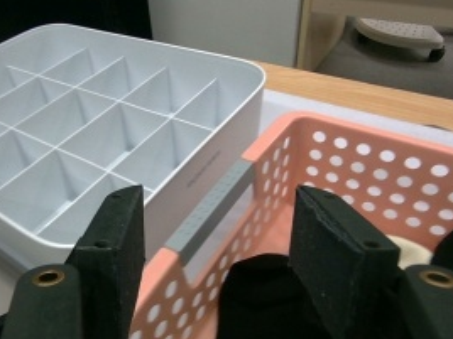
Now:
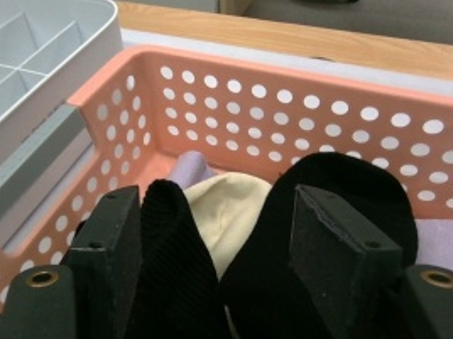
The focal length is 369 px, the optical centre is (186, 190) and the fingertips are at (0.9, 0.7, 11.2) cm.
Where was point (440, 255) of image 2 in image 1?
out of view
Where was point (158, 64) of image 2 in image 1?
[312, 129]
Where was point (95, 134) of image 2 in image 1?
[257, 186]
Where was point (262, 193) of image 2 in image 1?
[420, 256]
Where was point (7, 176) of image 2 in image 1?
[204, 218]
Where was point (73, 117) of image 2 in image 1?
[249, 171]
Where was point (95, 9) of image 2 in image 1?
[240, 71]
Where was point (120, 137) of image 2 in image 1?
[270, 189]
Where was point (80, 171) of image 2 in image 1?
[240, 217]
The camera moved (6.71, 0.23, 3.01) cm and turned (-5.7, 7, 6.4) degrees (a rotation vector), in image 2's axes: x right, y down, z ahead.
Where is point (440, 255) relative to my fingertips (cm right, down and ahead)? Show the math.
In image 1: out of view, so can't triangulate
Estimated depth: about 18.7 cm
Right of the camera: about 13.0 cm
Down from the camera: about 3.4 cm
From the fingertips = (right, down, depth) - fingertips = (13.0, 3.4, 18.7) - (0.9, 0.7, 11.2) = (12.1, 2.7, 7.5) cm
Is that point where the fingertips would close? no
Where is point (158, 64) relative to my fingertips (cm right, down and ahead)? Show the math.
In image 1: (312, 129)
Lens distortion: small
With the camera's turn undone = (312, 129) rotated by (5.7, -7, -6.4) degrees = (256, 82)
Parallax in x = 256 - 158 = 98 px
Pixels from centre = 256 - 186 = 70 px
Depth = (focal length * move right - pixels from centre * move ahead) / parallax = (369 * 6.71 - 70 * 3.01) / 98 = (2475.99 - 210.7) / 98 = 2265.29 / 98 = 23.1 cm
Right of the camera = (x - centre x) * depth / focal length = (158 - 186) * 23.1 / 369 = -1.8 cm
Down from the camera = (y - centre y) * depth / focal length = (64 - 190) * 23.1 / 369 = -7.9 cm
From the fingertips = (right, down, depth) - fingertips = (-1.8, -7.9, 23.1) - (0.9, 0.7, 11.2) = (-2.7, -8.6, 11.9) cm
Is that point where the fingertips would close? no
